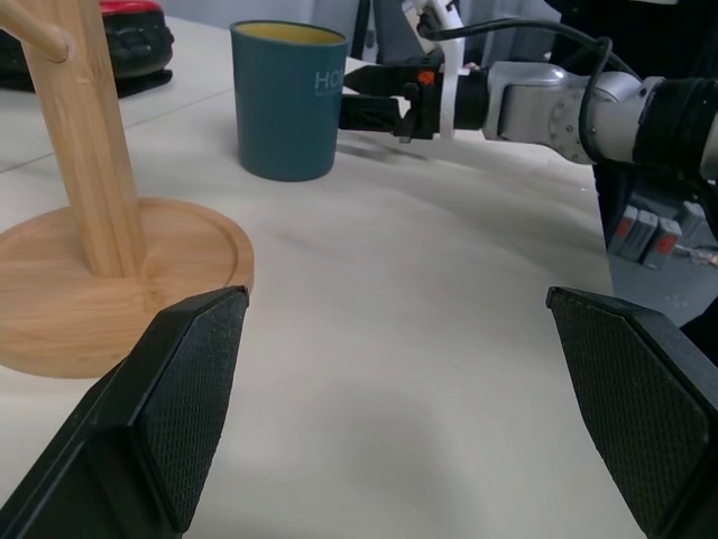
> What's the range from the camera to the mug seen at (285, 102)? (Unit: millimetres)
295 millimetres.
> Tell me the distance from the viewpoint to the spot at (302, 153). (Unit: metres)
0.319 metres.
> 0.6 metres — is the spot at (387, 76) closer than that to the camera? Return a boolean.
True
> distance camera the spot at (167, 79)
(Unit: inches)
18.7 inches.
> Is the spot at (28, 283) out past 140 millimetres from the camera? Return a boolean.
True
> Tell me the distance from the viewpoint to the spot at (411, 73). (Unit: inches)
14.1 inches.
